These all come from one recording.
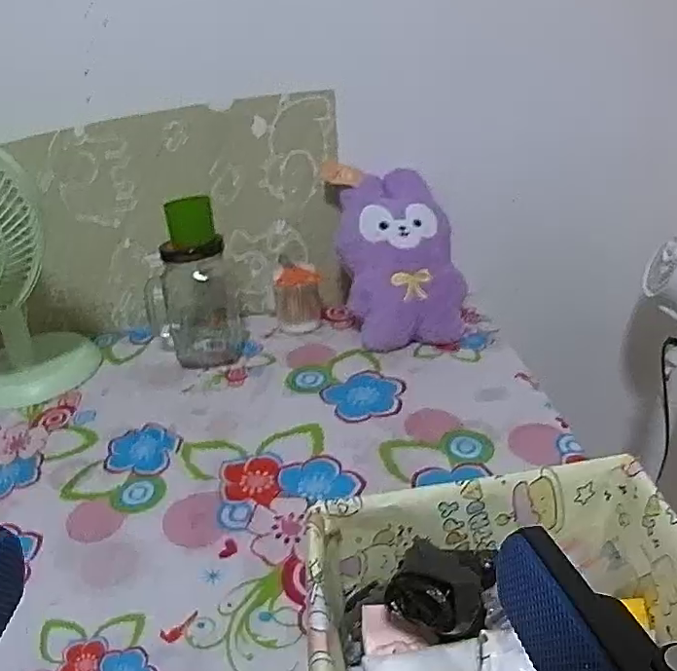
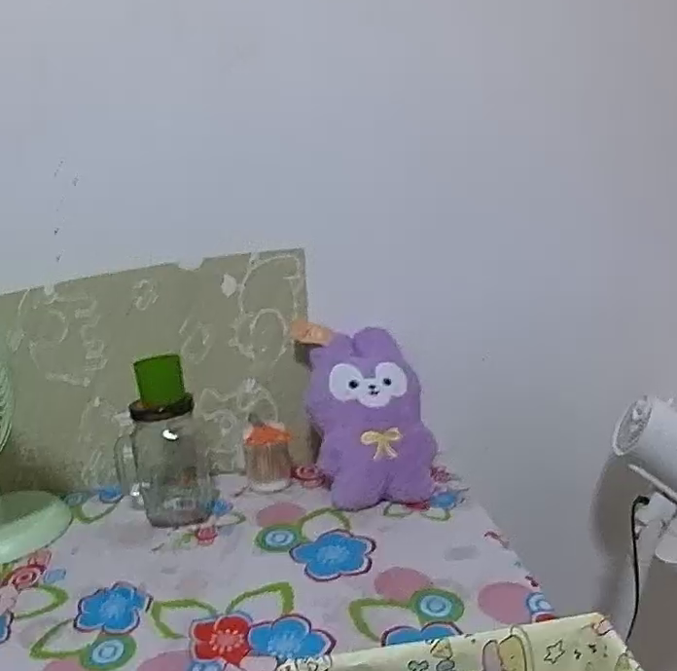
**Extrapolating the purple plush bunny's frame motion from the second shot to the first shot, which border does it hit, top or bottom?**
top

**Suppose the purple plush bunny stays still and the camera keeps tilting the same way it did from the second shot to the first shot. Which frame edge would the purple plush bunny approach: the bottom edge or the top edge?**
the top edge

